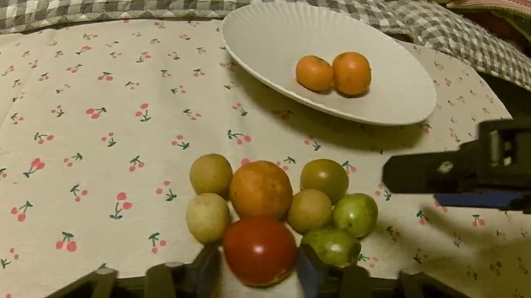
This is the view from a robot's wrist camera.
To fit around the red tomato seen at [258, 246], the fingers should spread 3.5 centimetres.
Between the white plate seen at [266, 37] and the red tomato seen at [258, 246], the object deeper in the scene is the white plate.
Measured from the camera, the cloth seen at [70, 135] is 20.5 centimetres away.
